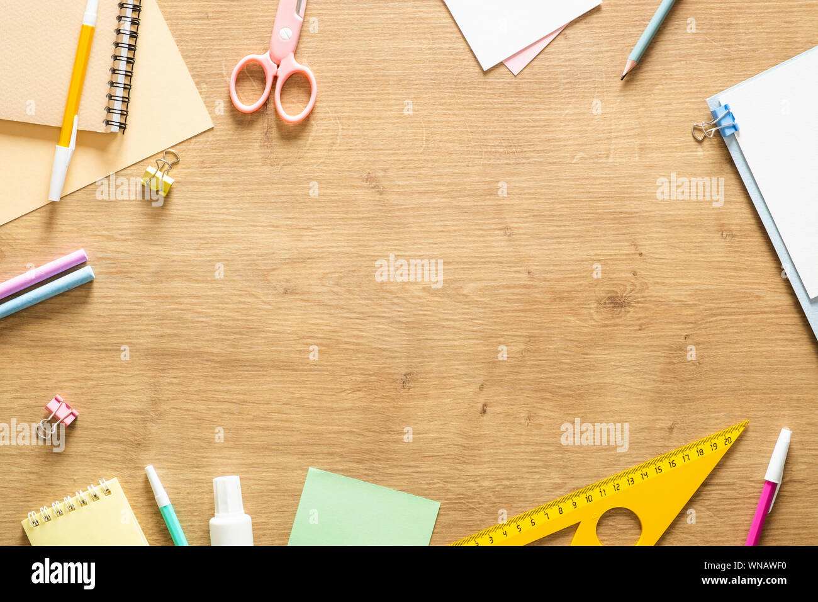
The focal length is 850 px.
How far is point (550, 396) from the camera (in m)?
0.571
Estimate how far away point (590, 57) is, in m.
0.570
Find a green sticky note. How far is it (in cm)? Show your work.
Pixel: (360, 514)
Opposite edges: (297, 510), (433, 520)
Apparent size = √((433 − 297)² + (520 − 510)²) = 136 px
Physical size ≈ 9.1 cm
Depth = focal length × physical size ÷ apparent size = 850 × 9.1 ÷ 136 = 56.9 cm
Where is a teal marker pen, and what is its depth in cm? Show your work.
Pixel: (166, 508)
Opposite edges: (148, 466), (182, 545)
Apparent size = √((182 − 148)² + (545 − 466)²) = 86 px
Physical size ≈ 5.6 cm
Depth = focal length × physical size ÷ apparent size = 850 × 5.6 ÷ 86 = 55.3 cm
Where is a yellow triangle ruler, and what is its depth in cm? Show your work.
Pixel: (621, 492)
Opposite edges: (455, 543), (747, 422)
Apparent size = √((747 − 455)² + (543 − 422)²) = 316 px
Physical size ≈ 21.2 cm
Depth = focal length × physical size ÷ apparent size = 850 × 21.2 ÷ 316 = 57.0 cm
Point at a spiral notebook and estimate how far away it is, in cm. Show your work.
Pixel: (87, 519)
Opposite edges: (23, 524), (134, 516)
Apparent size = √((134 − 23)² + (524 − 516)²) = 111 px
Physical size ≈ 7.3 cm
Depth = focal length × physical size ÷ apparent size = 850 × 7.3 ÷ 111 = 55.9 cm
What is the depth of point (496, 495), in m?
0.568
